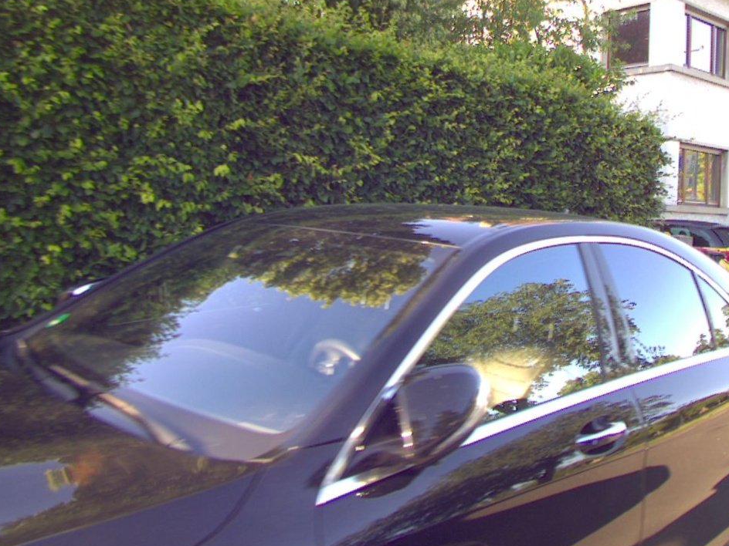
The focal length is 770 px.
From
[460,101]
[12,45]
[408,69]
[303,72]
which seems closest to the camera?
[12,45]

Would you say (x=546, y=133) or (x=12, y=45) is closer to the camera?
(x=12, y=45)

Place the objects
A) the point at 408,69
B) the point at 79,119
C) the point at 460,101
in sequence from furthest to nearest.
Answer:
the point at 460,101
the point at 408,69
the point at 79,119

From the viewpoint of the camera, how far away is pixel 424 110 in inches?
285

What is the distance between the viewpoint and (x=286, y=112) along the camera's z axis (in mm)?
6276

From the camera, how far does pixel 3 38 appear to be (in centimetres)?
473

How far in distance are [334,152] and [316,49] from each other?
86 centimetres

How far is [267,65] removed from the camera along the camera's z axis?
19.9 feet

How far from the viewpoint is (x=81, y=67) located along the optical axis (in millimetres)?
5086

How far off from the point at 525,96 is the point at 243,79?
359 cm

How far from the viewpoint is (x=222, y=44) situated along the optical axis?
5.70m

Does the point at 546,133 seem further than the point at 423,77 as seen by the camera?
Yes

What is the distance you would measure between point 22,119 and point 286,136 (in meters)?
1.97

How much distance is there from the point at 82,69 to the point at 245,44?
126 cm

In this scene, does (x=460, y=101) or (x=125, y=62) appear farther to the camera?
(x=460, y=101)

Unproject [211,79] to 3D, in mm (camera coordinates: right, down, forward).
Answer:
(-1151, -1410, 5739)

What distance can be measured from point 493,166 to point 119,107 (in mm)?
3948

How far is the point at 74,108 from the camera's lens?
16.8 ft

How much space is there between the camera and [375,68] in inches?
275

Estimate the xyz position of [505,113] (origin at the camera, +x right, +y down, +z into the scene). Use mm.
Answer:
(1481, -1610, 7956)

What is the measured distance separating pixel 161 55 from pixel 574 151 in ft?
17.3

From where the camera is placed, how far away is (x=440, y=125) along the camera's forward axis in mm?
7418

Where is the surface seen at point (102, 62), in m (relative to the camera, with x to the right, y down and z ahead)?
(-1.77, -1.38, 5.15)
